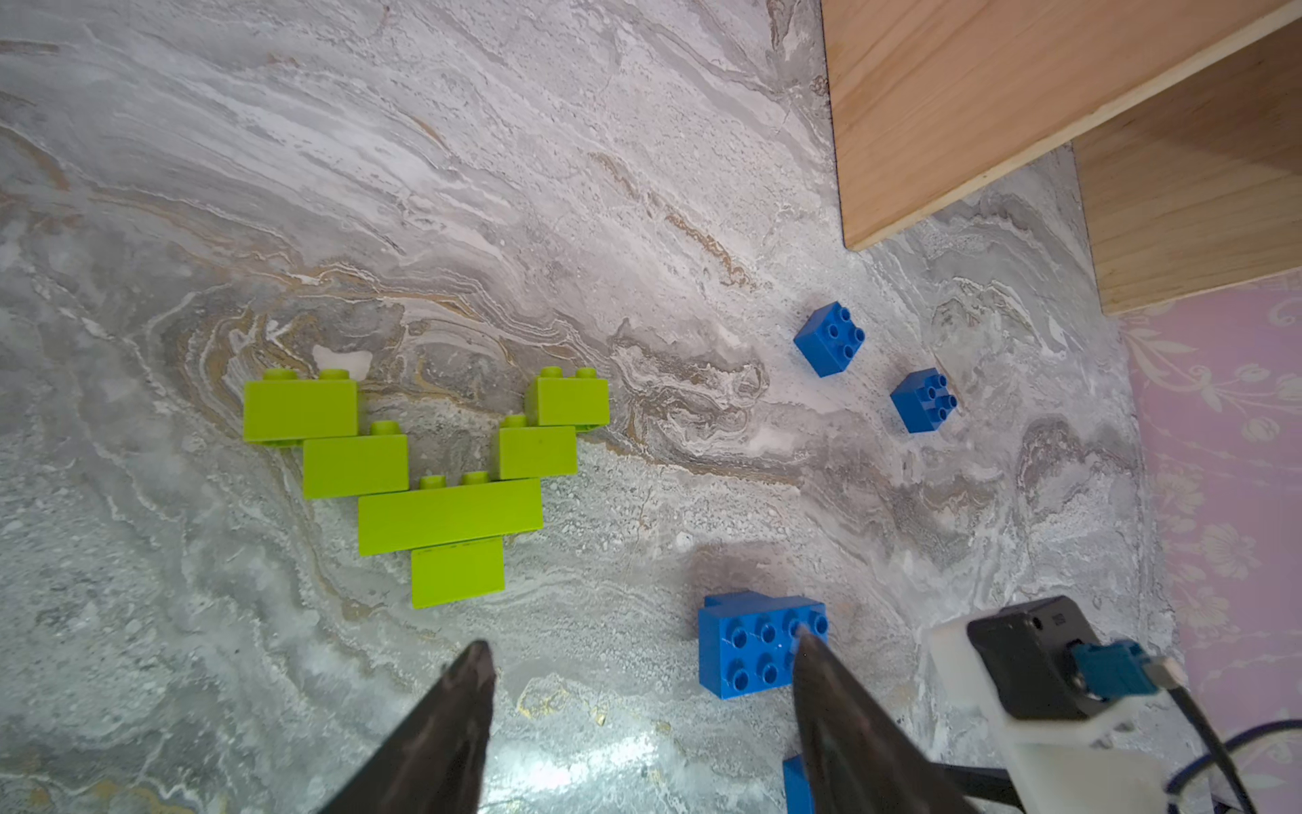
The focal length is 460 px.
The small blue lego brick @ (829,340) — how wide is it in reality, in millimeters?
36 millimeters
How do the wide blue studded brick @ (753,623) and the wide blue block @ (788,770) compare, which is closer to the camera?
the wide blue studded brick
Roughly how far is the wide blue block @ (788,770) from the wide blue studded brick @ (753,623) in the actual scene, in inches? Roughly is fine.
4 inches
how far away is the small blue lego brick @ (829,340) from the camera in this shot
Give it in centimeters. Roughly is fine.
28 centimeters
